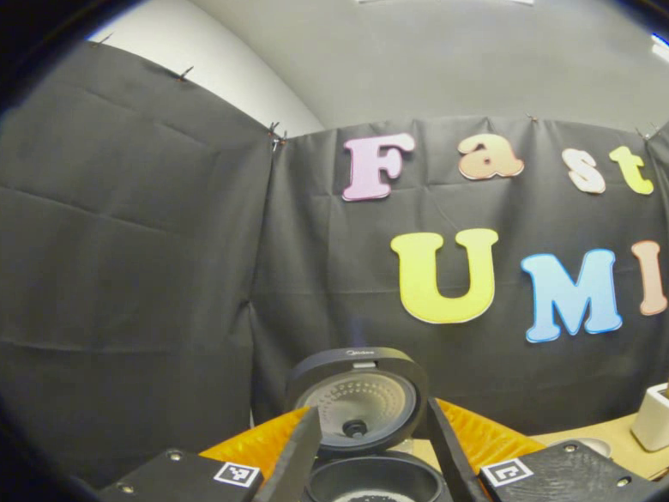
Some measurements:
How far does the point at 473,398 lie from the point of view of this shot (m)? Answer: 0.641 m.
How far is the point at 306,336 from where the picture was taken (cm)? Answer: The depth is 88.4 cm.
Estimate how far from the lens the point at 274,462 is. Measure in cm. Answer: Its depth is about 8.0 cm.
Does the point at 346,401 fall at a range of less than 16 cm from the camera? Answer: No
